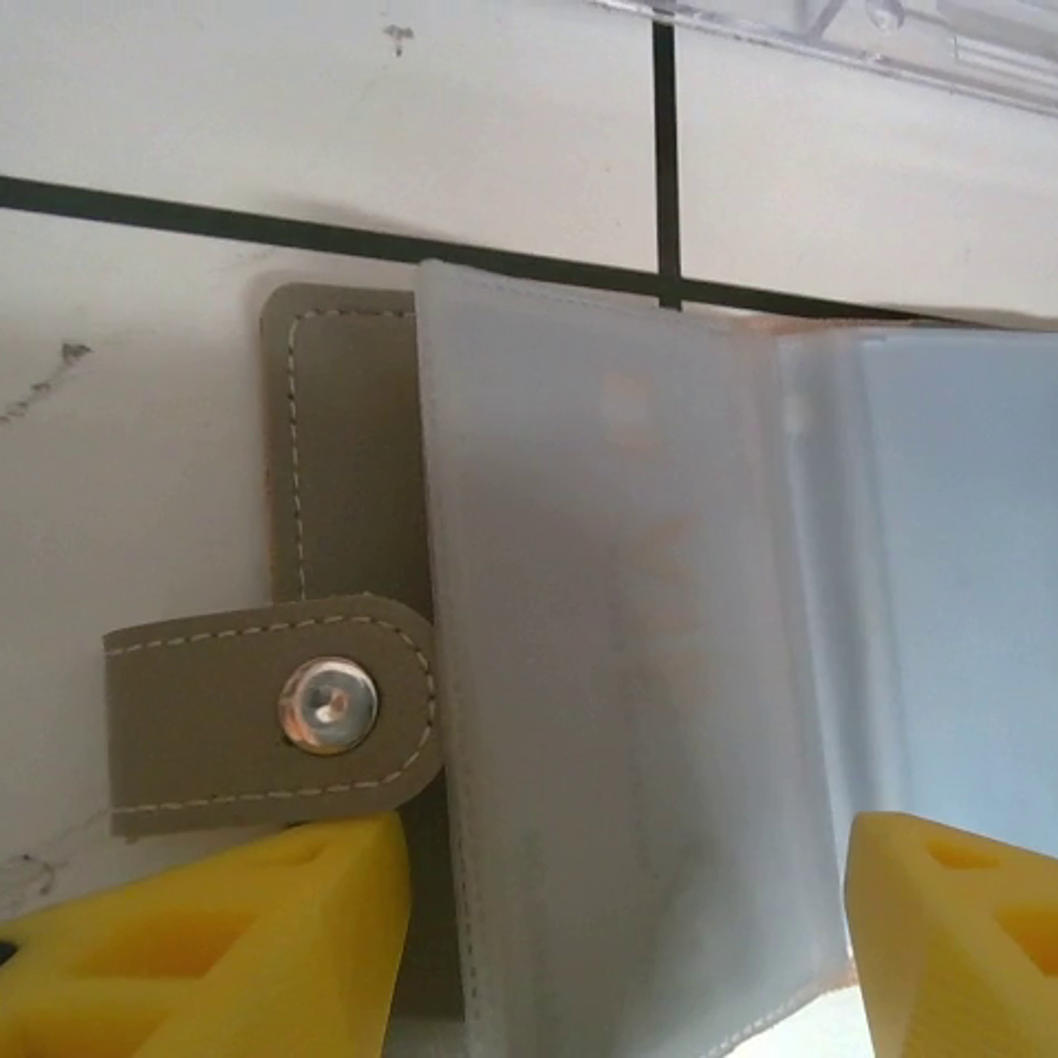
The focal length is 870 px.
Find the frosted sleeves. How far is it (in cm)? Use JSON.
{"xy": [620, 664], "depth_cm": 11.2}
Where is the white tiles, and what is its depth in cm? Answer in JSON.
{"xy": [115, 113], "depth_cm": 10.6}
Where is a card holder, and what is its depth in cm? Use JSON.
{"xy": [344, 463], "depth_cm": 11.1}
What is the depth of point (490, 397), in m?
0.102
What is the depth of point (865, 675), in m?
0.131
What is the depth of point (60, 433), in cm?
10.0
